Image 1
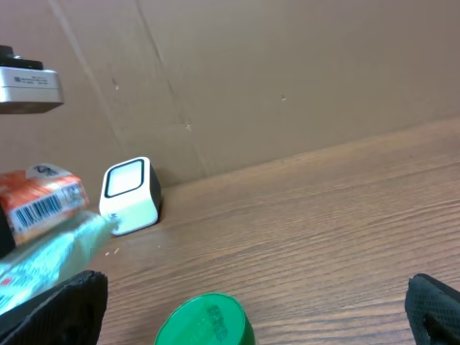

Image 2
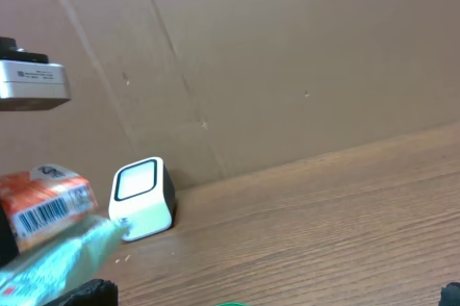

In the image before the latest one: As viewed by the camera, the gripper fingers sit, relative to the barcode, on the right.
